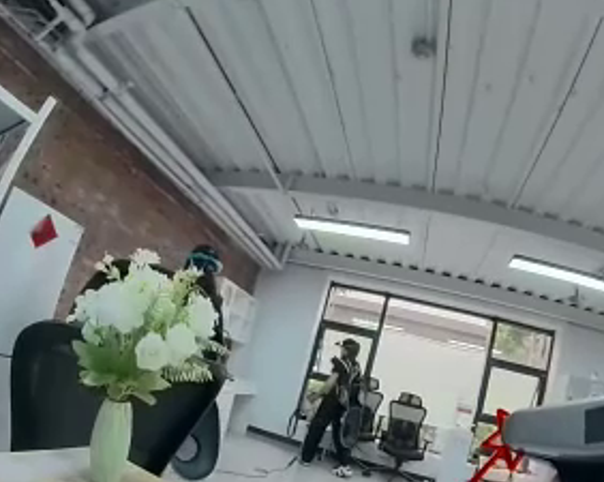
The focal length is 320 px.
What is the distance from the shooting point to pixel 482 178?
8.159ft

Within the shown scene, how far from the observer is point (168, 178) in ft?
10.974

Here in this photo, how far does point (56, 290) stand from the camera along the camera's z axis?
5.739ft

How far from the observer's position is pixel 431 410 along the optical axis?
137.56 inches

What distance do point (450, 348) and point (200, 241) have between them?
3424 mm

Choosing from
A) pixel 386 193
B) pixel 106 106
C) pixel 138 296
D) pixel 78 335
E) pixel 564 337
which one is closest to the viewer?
pixel 138 296

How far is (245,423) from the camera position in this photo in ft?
12.632

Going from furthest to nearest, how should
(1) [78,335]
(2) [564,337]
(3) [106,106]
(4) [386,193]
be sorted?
(2) [564,337], (4) [386,193], (3) [106,106], (1) [78,335]

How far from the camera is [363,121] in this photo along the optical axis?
249.2 centimetres

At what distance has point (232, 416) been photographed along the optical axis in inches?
141.56

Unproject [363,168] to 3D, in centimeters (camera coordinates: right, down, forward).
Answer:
(52.9, -66.3, 297.8)

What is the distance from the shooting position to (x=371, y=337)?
4.202 m

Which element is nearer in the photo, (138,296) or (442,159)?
(138,296)

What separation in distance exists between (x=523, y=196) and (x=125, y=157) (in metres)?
3.361

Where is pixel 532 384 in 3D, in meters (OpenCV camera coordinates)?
(2.985, 1.674, 3.240)

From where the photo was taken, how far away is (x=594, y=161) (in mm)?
1821

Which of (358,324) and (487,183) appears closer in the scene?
(487,183)

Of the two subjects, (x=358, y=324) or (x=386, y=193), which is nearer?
(x=386, y=193)

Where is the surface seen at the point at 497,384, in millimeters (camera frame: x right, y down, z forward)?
(2528, 1711, 3385)

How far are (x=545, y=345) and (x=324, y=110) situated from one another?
3.861 metres

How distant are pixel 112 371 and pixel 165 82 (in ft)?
9.307

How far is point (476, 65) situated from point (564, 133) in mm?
740

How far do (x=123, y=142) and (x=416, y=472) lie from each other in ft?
15.461
